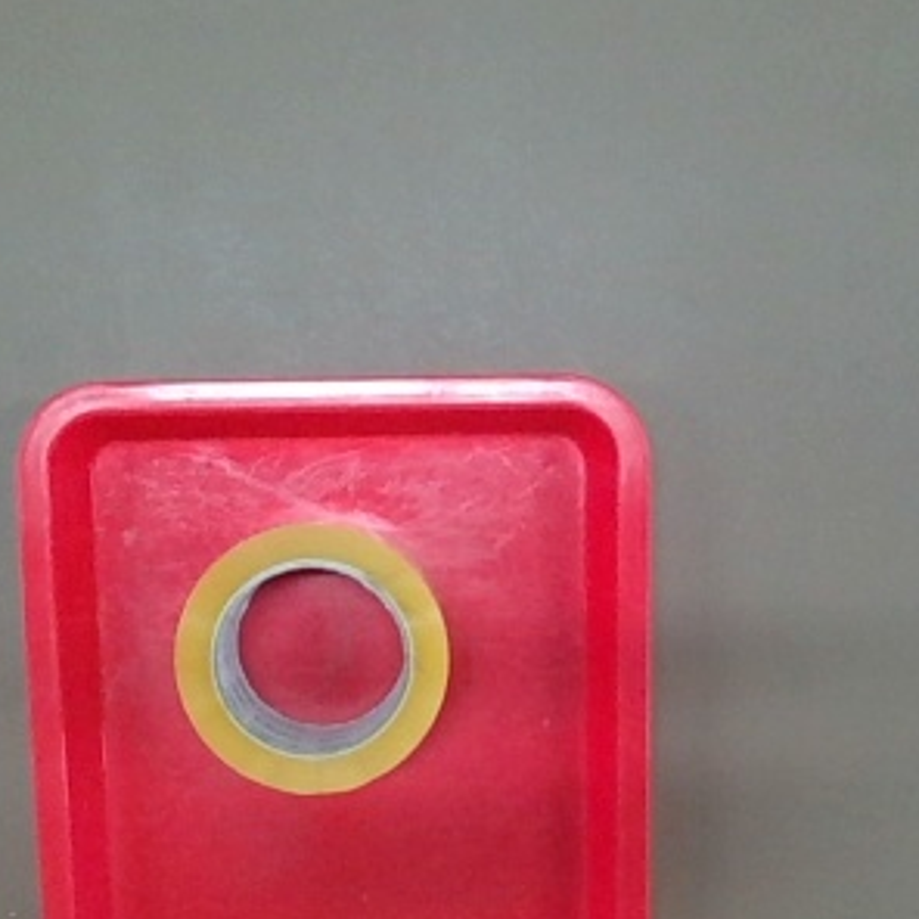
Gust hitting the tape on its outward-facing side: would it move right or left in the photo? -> right
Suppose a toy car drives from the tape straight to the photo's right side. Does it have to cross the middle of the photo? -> yes
